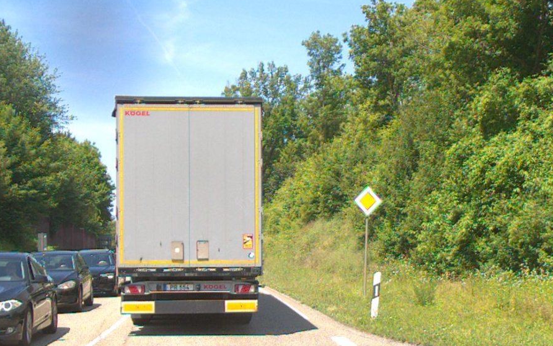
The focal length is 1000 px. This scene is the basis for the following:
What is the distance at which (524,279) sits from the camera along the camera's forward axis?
80.1 feet

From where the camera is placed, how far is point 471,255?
29037mm

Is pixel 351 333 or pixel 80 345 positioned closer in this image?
pixel 80 345

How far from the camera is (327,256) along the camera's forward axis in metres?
44.7

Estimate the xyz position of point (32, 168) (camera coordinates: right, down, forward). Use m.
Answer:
(-18.52, -0.33, 76.21)

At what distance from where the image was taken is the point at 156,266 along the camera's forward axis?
1697 cm

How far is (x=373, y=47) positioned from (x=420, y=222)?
26.0 metres

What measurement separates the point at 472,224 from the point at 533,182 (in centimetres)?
262

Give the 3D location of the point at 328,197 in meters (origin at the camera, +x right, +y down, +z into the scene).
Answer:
(2.71, 1.23, 52.20)

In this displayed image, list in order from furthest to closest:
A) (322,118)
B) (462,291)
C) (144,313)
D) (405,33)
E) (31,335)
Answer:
(322,118) > (405,33) > (462,291) > (144,313) > (31,335)

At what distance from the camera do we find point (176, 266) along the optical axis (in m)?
17.0

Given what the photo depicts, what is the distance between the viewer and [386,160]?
43188mm

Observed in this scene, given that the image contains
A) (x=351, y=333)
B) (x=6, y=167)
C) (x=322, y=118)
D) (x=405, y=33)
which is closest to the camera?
(x=351, y=333)

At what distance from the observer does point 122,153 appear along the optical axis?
16888 millimetres

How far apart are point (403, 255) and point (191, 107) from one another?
20.8 meters

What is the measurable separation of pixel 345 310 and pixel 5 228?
55.3m

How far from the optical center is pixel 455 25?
109 feet

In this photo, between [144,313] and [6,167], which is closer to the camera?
[144,313]

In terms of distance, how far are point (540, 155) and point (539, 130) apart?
27.8 inches

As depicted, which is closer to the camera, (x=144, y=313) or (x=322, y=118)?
(x=144, y=313)

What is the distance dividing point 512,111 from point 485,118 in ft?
3.07

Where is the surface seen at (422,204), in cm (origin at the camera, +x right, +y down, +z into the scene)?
(477, 100, 3275)

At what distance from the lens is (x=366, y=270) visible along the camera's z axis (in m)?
38.3
